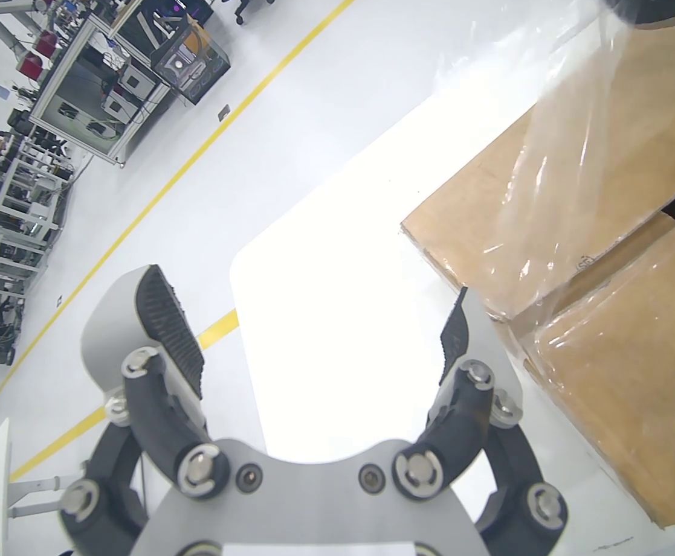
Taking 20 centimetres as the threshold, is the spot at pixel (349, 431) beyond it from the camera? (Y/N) Y.
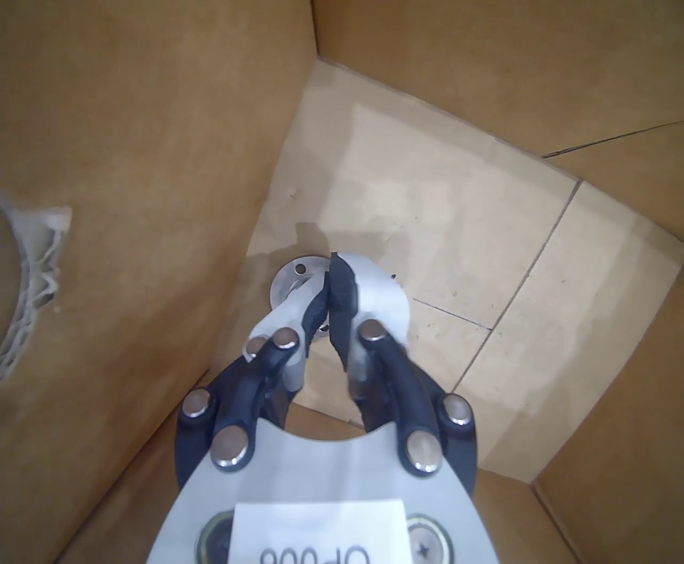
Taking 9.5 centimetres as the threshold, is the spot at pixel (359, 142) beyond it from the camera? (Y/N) Y.
